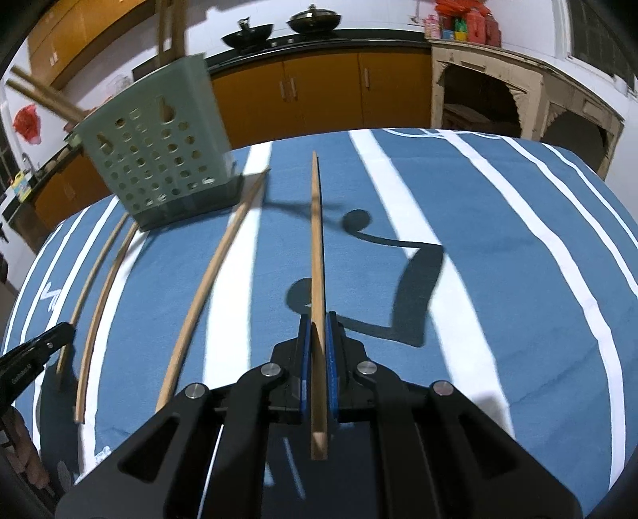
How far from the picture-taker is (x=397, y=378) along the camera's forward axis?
0.226 feet

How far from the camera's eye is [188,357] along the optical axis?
12.6 centimetres

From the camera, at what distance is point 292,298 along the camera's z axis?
146 millimetres

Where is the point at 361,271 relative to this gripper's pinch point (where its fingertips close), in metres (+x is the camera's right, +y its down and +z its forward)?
(0.026, -0.029, 0.024)

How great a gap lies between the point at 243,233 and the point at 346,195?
3.63 inches

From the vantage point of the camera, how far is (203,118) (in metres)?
0.154

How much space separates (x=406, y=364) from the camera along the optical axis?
0.111 meters

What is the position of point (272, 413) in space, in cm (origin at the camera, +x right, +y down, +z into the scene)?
(-1.3, 4.5, 6.1)

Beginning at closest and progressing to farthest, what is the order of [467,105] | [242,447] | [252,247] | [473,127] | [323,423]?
1. [242,447]
2. [323,423]
3. [252,247]
4. [473,127]
5. [467,105]

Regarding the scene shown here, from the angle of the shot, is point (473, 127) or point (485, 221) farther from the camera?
point (473, 127)

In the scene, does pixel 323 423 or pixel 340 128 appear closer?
pixel 323 423

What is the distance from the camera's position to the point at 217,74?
91.6 cm

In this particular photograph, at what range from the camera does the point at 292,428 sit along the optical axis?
0.098m

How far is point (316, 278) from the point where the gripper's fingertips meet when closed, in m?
0.030

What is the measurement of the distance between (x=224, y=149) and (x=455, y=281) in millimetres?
215

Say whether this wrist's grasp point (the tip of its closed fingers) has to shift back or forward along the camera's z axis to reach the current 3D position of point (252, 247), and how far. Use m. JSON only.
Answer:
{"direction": "forward", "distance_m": 0.050}

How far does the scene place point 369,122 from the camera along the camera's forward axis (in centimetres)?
122.1

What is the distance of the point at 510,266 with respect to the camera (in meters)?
0.137

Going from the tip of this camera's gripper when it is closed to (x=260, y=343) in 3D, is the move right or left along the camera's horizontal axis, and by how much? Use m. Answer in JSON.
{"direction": "left", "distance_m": 0.033}

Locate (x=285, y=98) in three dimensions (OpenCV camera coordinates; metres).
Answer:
(-0.174, -0.837, 1.082)

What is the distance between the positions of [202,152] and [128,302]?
0.462 ft

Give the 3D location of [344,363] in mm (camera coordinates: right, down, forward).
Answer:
(9, 36, 80)

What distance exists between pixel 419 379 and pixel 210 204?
22.0cm

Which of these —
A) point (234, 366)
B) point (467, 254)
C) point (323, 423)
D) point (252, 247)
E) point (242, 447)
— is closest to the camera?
point (242, 447)

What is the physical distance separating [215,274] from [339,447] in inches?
5.32

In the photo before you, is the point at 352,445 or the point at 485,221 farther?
the point at 485,221
